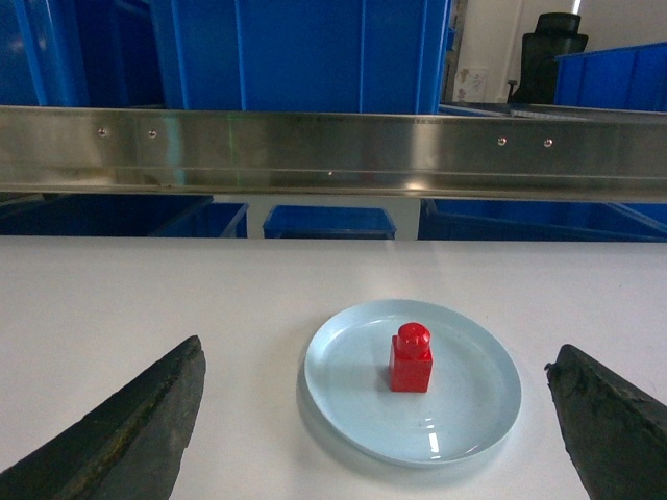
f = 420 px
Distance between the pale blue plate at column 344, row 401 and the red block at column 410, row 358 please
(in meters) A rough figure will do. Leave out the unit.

0.07

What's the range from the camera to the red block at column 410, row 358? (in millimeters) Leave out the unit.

335

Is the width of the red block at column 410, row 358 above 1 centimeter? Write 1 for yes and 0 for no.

1

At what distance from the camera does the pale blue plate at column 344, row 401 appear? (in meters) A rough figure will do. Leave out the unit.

0.34

